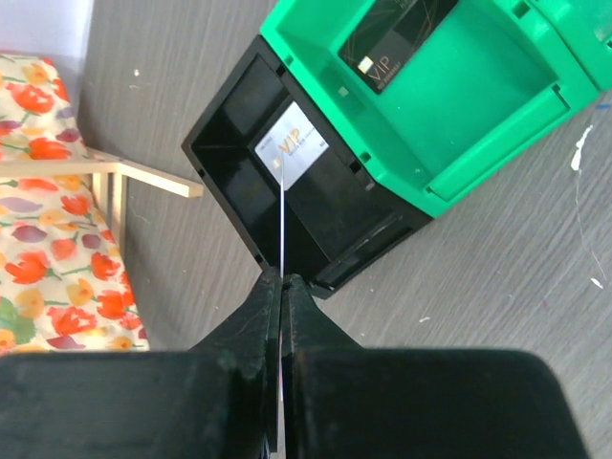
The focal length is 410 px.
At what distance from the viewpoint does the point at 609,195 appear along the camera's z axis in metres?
0.27

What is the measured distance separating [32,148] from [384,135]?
1.278 ft

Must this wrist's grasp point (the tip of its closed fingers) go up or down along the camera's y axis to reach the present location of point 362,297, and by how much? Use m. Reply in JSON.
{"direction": "down", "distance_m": 0.042}

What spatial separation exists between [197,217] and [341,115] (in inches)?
9.94

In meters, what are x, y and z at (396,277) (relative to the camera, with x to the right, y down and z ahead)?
(0.077, 0.042, 0.357)

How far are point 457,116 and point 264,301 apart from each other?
25.5 cm

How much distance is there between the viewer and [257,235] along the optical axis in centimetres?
33.5

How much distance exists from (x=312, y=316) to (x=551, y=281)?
0.856 feet

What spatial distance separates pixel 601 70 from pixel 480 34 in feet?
0.29

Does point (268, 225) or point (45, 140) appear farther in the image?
point (45, 140)

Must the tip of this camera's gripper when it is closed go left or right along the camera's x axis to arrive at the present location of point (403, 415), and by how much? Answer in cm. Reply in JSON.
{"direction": "right", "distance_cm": 1.6}

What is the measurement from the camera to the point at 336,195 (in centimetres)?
36.9

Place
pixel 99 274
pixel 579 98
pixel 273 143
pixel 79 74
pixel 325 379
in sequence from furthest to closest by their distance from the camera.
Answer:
pixel 79 74
pixel 99 274
pixel 273 143
pixel 579 98
pixel 325 379

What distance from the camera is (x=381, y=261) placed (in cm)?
36.2

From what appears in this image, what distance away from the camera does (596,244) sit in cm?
28.0

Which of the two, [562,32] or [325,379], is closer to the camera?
[325,379]

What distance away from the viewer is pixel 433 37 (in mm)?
311

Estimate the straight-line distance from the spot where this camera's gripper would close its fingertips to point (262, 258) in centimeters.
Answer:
17.6

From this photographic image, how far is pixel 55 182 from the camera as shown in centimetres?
44.9

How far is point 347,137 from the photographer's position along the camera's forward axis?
0.901 ft

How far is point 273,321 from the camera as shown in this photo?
98 millimetres

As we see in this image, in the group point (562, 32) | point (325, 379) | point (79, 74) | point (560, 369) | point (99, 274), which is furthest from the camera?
point (79, 74)

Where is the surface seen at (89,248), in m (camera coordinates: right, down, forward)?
(-0.241, 0.021, 0.449)

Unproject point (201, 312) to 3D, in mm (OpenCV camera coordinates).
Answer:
(-126, 99, 490)

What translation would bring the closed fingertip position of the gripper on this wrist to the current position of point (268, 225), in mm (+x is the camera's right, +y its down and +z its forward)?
(-24, -23, 203)

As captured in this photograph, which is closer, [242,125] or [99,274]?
[242,125]

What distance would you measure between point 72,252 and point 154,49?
24.4 centimetres
